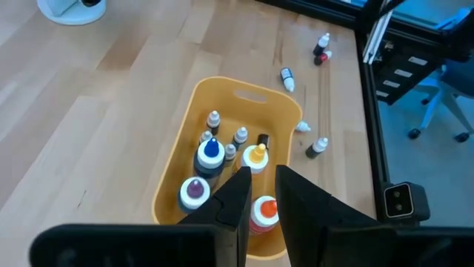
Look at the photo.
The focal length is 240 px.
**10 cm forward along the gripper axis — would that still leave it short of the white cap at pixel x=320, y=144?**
yes

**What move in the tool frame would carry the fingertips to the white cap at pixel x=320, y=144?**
10.7 cm right, 7.6 cm down, 22.6 cm forward

